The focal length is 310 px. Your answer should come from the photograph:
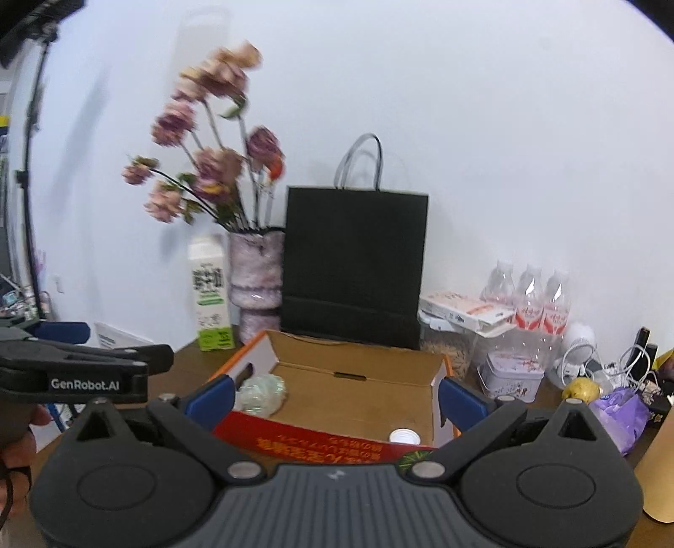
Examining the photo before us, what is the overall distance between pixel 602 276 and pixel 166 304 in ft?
3.738

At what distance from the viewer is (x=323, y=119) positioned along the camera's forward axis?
55.9 cm

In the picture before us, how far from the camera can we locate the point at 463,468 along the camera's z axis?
0.057m

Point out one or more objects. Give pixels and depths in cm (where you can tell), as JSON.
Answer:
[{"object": "white bottle cap", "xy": [405, 436]}, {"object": "purple bag", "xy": [619, 415]}, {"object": "small tin", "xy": [512, 375], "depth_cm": 46.5}, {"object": "box", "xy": [358, 392], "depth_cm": 51.6}]

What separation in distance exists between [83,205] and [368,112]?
3.611 ft

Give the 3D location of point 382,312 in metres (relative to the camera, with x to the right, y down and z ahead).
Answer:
(0.076, 0.013, 0.530)

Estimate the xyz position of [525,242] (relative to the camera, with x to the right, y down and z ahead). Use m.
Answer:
(0.362, -0.120, 0.517)

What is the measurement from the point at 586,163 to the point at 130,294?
4.301ft

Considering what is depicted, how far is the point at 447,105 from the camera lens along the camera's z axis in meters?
0.479

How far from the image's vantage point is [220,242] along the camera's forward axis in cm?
58.7

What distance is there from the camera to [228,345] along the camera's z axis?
2.078 ft

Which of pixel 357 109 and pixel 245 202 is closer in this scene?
pixel 357 109

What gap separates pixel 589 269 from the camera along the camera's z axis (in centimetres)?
48.1

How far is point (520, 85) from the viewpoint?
41.4 centimetres

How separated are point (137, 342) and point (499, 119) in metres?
1.241

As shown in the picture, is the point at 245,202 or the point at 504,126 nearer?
the point at 504,126

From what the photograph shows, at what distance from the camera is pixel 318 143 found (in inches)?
22.77

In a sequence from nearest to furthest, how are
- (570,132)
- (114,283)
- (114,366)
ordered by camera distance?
(114,366) < (570,132) < (114,283)
